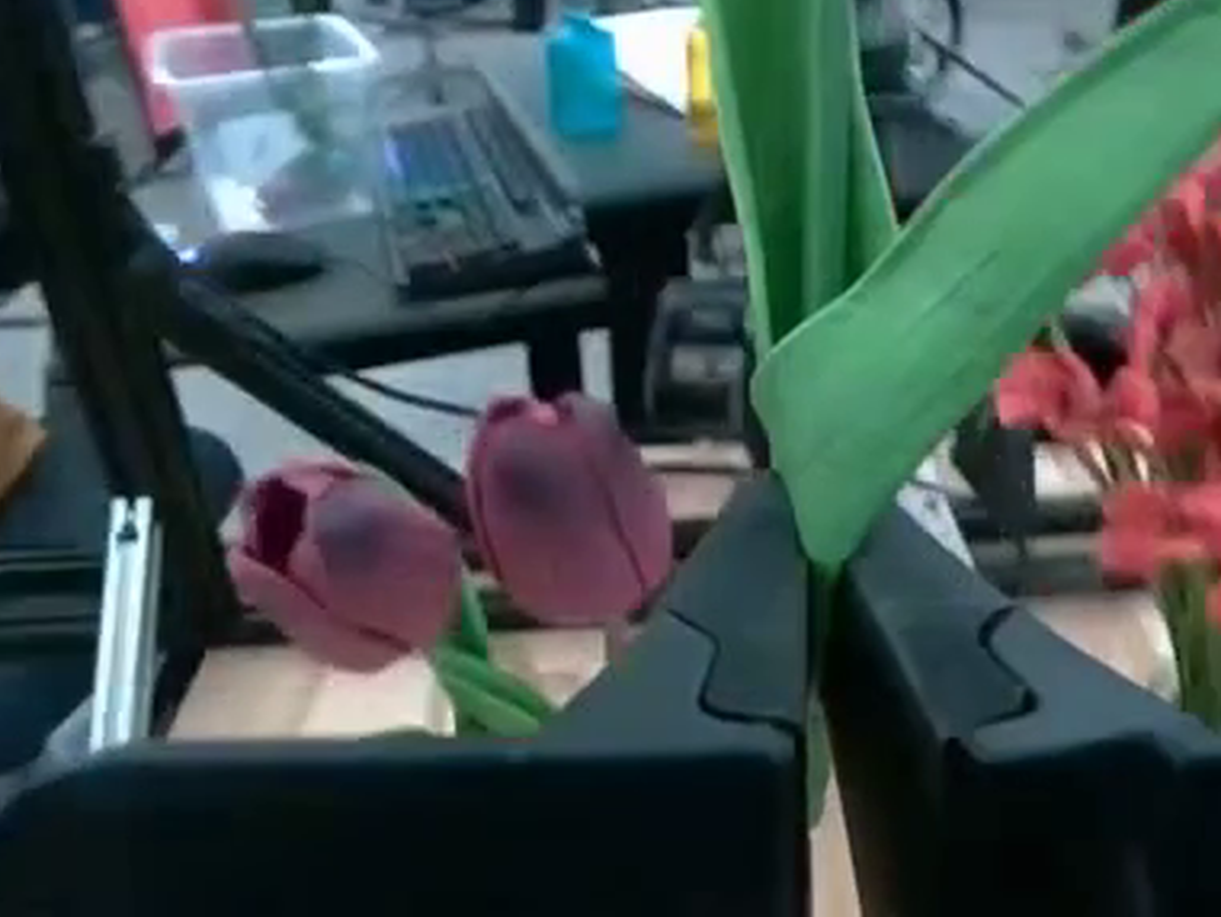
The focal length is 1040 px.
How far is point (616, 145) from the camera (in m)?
0.932
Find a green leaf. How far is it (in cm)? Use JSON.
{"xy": [495, 697], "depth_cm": 21.4}
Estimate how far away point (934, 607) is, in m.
0.074
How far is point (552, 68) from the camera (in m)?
0.946
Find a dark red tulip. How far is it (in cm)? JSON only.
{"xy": [347, 565], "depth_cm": 16.1}
